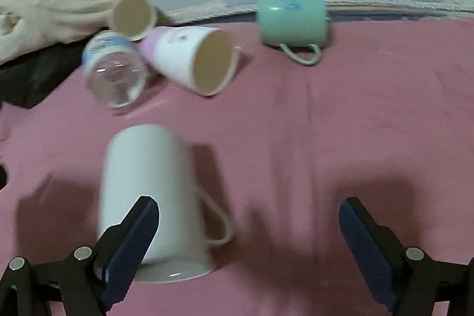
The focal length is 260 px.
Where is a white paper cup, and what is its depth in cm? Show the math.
Position in the image: (198, 57)
Endpoints: (176, 82), (204, 26)
Size in the image = sqrt((204 - 176)^2 + (82 - 26)^2) = 63 px
True size ≈ 6.9 cm
Depth = focal length * true size / size in the image = 260 * 6.9 / 63 = 28.5 cm
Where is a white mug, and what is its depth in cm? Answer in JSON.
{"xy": [149, 160], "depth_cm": 19.0}
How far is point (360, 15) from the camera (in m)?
0.405
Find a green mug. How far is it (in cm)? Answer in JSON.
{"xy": [290, 17], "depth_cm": 30.7}
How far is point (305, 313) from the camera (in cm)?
16.5
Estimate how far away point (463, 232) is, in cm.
15.3
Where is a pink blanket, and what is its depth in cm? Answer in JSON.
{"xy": [456, 128], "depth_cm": 21.5}
